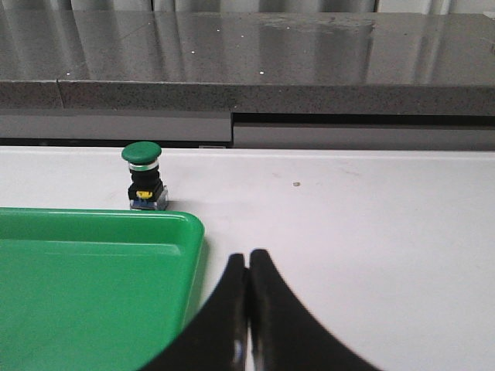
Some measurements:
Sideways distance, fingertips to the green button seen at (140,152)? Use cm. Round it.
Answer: 11 centimetres left.
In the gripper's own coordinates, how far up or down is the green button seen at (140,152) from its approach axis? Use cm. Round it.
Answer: 4 centimetres down.
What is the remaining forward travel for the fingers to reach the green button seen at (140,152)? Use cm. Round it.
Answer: Around 26 centimetres.
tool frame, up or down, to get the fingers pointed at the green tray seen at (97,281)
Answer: Down.
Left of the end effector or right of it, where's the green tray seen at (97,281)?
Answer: Left.
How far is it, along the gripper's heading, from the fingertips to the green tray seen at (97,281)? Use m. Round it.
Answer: Around 0.18 metres.
